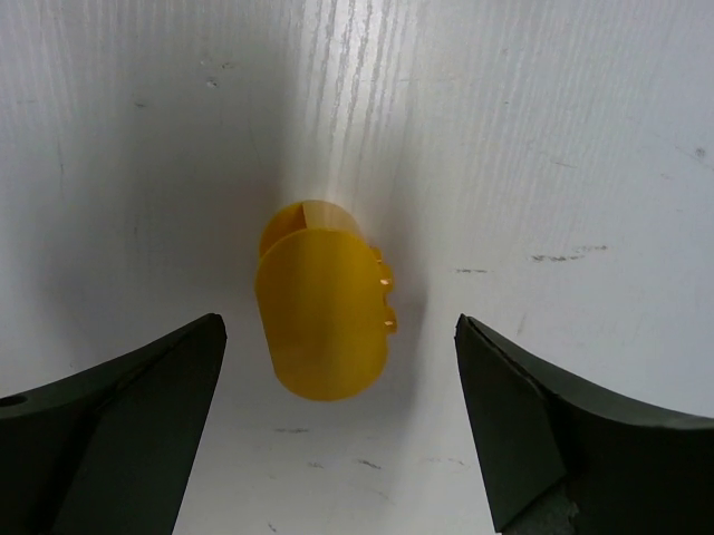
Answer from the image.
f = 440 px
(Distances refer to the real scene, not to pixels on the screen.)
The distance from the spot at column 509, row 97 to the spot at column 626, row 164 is 57 millimeters.
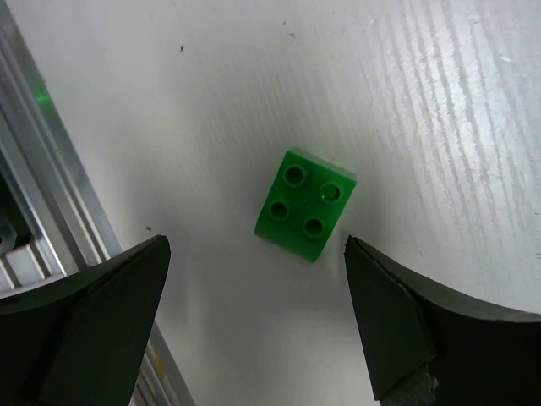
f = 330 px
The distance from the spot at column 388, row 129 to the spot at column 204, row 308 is 135 millimeters.
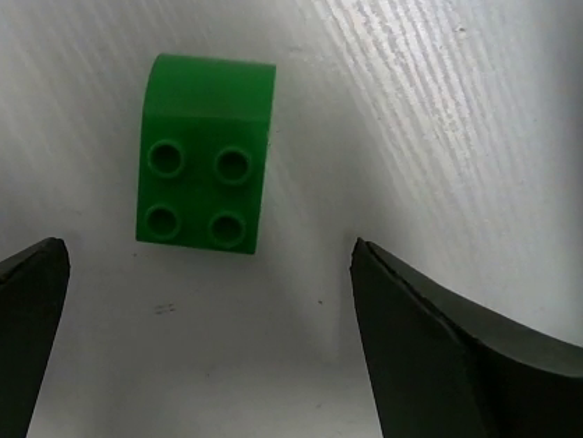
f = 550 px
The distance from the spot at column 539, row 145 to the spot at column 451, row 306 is 72 millimeters.
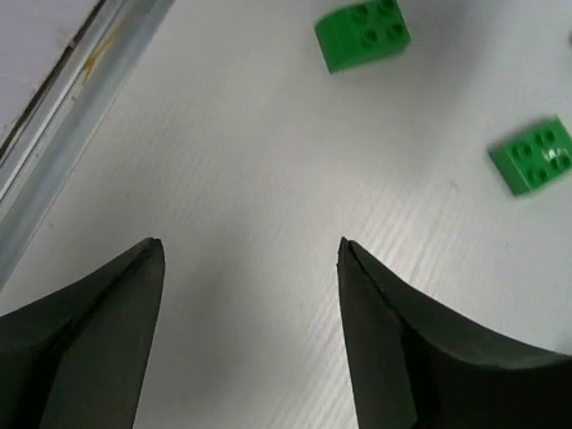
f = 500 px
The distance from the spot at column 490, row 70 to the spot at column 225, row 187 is 179 millimeters.
